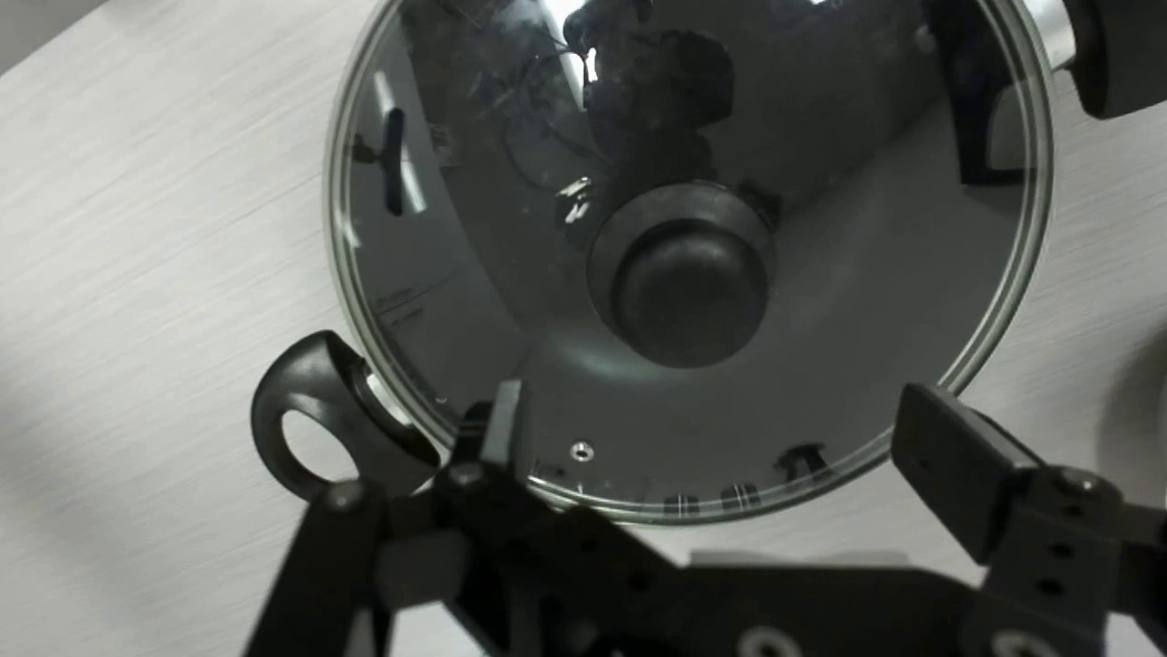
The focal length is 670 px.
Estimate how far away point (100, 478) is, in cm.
42.9
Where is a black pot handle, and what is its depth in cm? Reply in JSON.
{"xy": [314, 384], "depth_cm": 28.9}
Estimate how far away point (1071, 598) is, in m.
0.082
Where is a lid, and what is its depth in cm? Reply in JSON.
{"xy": [690, 202], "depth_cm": 21.7}
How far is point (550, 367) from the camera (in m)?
0.281
